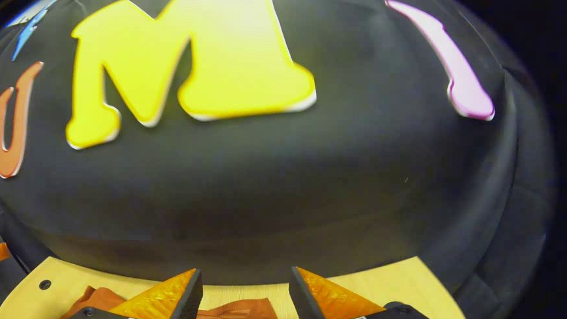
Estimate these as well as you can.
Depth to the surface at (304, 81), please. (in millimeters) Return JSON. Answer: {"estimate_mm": 240}
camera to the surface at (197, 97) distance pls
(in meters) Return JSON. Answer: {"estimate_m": 0.228}
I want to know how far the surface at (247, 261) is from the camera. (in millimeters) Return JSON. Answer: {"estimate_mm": 306}
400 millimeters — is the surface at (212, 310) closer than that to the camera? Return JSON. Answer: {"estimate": true}
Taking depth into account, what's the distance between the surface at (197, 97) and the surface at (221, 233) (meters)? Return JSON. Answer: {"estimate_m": 0.217}
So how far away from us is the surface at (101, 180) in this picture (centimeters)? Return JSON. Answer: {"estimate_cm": 23.0}
